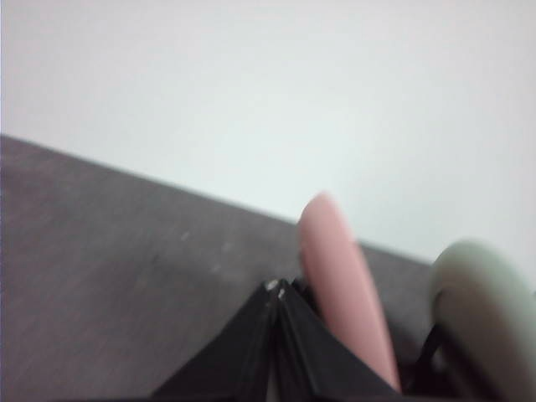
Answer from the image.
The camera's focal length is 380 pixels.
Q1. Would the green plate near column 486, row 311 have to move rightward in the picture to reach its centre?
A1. no

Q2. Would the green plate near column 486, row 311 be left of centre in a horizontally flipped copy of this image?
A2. yes

